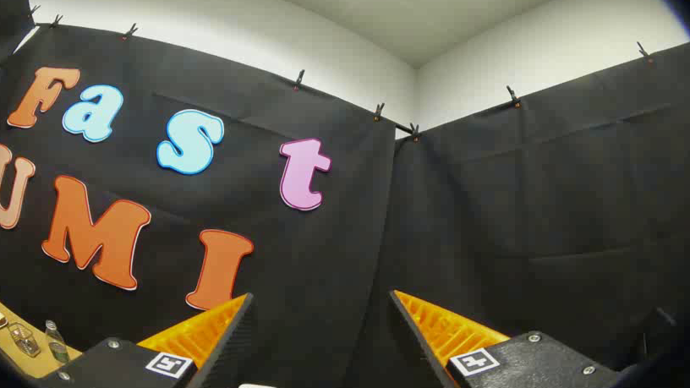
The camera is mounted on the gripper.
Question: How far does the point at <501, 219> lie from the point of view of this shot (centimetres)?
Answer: 67.3cm

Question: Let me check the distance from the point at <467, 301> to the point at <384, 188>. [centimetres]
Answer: 52.3cm

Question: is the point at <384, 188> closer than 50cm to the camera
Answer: No

